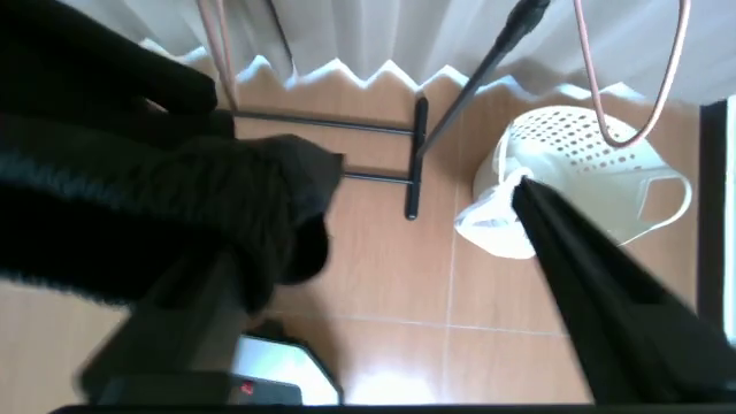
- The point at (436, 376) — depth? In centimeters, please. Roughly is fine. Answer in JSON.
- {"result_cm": 119}
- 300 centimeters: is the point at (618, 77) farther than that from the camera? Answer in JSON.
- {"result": false}
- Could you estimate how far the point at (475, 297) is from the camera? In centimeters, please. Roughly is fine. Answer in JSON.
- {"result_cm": 122}
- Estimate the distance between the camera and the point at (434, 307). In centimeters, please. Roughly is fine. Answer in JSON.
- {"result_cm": 122}
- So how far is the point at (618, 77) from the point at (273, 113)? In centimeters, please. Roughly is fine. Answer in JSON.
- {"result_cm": 111}
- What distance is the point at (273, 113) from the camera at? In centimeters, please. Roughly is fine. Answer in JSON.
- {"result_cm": 126}
